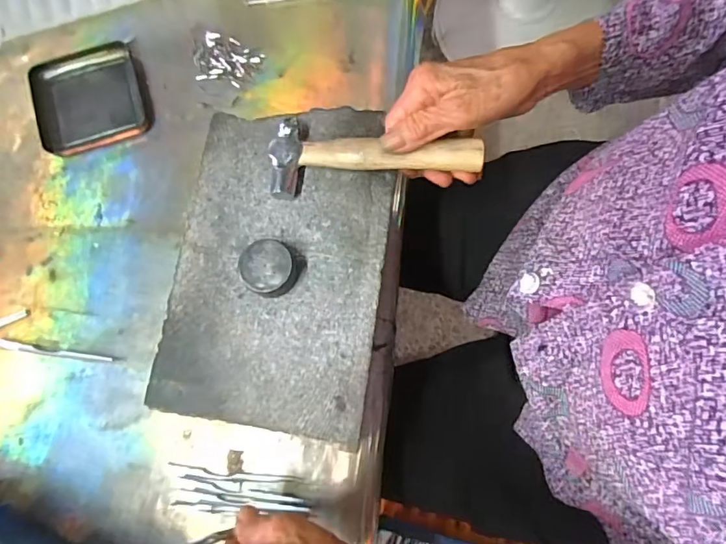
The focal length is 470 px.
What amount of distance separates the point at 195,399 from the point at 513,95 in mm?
289

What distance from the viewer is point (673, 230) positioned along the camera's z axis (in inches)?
8.69

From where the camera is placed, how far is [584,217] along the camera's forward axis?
11.57 inches

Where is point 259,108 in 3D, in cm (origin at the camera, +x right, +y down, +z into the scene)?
(-9.9, -15.5, 45.1)

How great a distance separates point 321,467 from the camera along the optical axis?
0.372m

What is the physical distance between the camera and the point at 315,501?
362mm

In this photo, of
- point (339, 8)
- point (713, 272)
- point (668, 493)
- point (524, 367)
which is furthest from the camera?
point (339, 8)

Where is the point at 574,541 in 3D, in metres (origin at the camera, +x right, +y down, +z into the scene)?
(0.180, 0.230, 0.404)

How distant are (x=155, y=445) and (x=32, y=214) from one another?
0.248 metres

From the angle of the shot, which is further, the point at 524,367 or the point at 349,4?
the point at 349,4

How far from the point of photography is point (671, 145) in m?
0.248

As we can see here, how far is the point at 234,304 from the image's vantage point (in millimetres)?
342

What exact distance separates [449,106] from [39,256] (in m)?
0.384

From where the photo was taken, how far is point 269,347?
334 mm

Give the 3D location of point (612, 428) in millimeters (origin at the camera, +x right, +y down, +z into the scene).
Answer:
(132, 83, 251)

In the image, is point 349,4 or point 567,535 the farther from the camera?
point 349,4

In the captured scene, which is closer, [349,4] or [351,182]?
[351,182]

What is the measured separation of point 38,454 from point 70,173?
0.252 m

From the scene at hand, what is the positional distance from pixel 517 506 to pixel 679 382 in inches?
10.49

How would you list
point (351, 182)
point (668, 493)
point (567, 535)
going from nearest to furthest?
point (668, 493) < point (351, 182) < point (567, 535)

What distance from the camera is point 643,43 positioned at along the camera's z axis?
296mm

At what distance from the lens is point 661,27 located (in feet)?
0.958

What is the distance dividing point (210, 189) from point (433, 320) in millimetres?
650
